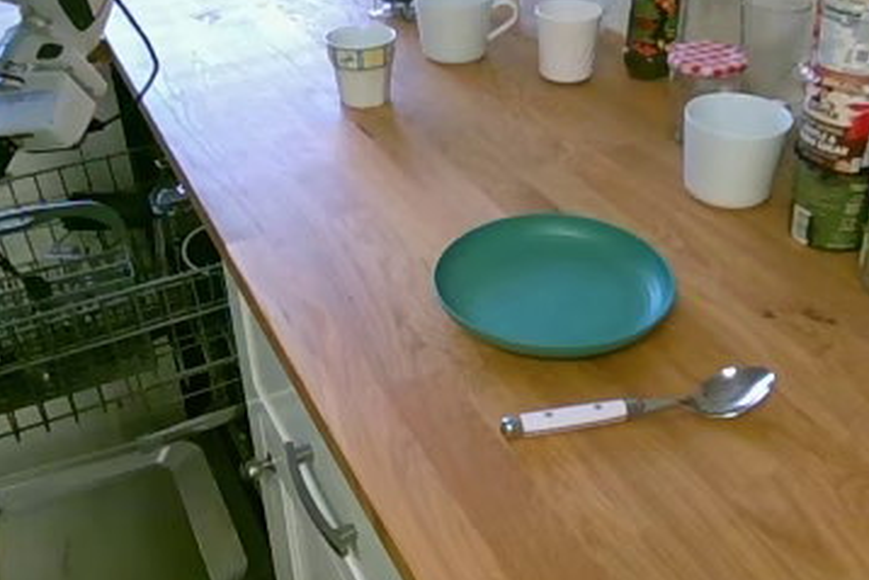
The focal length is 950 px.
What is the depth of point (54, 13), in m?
0.98
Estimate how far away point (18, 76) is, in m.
0.99
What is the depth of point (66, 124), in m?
0.95
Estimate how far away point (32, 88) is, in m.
0.98
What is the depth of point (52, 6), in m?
0.97
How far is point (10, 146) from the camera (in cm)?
97.5
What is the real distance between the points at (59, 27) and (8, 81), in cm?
7.9
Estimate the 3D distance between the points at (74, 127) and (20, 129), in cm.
5.0
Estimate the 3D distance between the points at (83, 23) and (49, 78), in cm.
8.3
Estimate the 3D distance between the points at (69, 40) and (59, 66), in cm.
7.2
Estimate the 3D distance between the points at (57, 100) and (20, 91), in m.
0.07
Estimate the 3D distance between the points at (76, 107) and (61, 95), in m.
0.02
